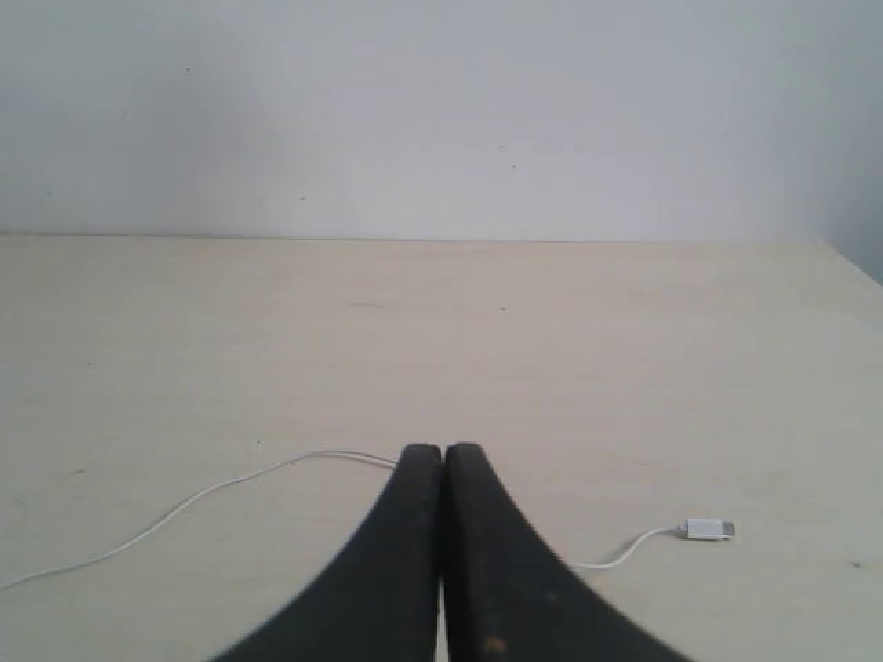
How far away along the pointing direction is the white plug at pixel (709,528) from the gripper fingertips? I need it in cm. Roughly is fine. Don't use digits. -> Twenty centimetres.
Left or right: which way must the jaws travel to line up with the white plug at pixel (709,528)? -> Right.
